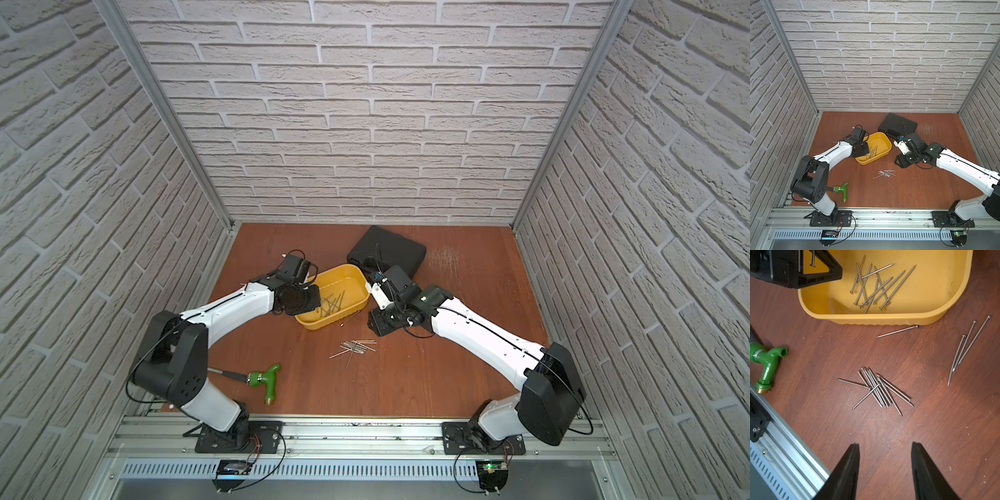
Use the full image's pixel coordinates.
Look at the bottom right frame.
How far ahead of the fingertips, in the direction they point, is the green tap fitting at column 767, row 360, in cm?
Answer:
21.3
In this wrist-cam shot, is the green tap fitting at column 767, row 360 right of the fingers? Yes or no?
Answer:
no
